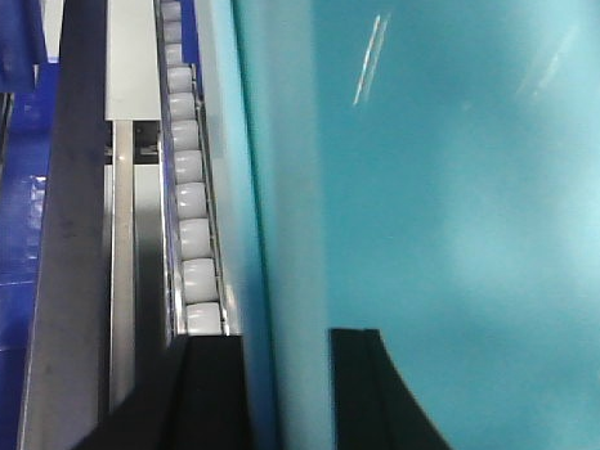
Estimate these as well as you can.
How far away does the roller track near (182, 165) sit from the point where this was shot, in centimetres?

51.4 cm

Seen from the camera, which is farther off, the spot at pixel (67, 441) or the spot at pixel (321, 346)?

the spot at pixel (67, 441)

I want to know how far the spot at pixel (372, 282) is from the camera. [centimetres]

22.5 cm

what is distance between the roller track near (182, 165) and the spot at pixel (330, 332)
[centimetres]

42.4 cm

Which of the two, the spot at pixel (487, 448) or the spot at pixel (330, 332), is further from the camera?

the spot at pixel (487, 448)

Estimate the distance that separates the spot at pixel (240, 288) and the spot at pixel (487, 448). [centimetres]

14.9 cm

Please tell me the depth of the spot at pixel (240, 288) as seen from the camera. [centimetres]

9.7 cm

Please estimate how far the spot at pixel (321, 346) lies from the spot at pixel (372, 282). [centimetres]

13.7 cm

